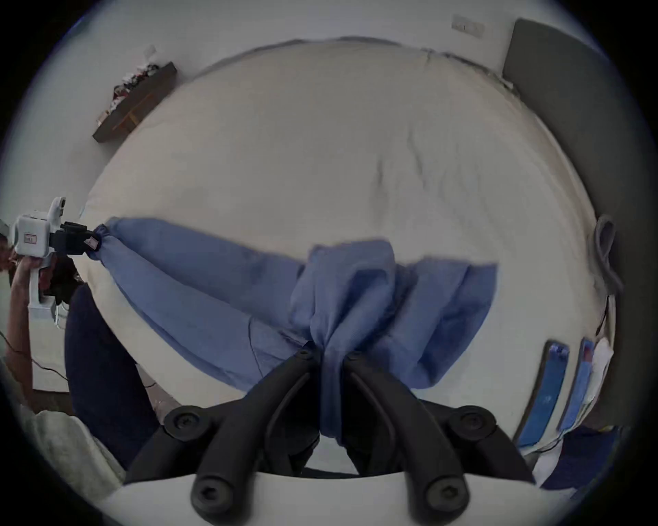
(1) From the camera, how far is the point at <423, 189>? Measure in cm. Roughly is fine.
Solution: 21
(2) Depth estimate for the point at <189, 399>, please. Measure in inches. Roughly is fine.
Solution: 6
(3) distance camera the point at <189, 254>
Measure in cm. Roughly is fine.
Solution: 20
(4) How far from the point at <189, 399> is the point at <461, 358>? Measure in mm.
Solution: 302
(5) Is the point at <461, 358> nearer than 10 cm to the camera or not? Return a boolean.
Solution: false
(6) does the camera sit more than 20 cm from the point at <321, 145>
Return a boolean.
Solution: true
